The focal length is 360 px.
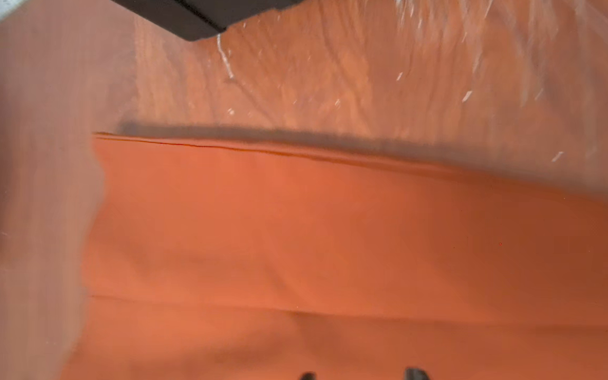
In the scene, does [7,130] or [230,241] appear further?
[7,130]

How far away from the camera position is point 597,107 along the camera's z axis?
0.488 ft

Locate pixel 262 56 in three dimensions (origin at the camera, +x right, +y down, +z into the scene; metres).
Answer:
(-0.027, -0.090, 0.268)

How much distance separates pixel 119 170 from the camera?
33.9cm

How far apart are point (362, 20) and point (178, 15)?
0.131 metres

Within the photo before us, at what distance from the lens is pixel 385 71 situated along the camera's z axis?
213 mm

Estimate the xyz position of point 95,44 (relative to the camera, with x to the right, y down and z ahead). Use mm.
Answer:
(-194, -131, 387)

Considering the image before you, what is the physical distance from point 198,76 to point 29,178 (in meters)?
0.231

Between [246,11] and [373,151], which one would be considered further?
[246,11]

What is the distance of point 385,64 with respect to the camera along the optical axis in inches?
8.41

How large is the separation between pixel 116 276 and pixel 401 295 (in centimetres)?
24.0

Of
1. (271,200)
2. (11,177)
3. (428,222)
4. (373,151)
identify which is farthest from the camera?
(11,177)

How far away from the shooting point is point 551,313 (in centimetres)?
14.8

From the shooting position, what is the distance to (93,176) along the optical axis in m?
0.357

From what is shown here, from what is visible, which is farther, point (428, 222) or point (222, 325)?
point (222, 325)

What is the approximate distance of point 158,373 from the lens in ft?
0.913

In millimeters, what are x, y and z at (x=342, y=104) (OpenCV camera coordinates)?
(26, -51, 227)

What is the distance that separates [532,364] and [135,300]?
0.279m

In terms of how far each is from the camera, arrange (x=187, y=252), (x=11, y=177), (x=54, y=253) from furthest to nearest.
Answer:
(x=11, y=177), (x=54, y=253), (x=187, y=252)

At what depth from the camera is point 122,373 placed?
299 millimetres

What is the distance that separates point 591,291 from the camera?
0.141m

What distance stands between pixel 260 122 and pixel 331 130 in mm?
58
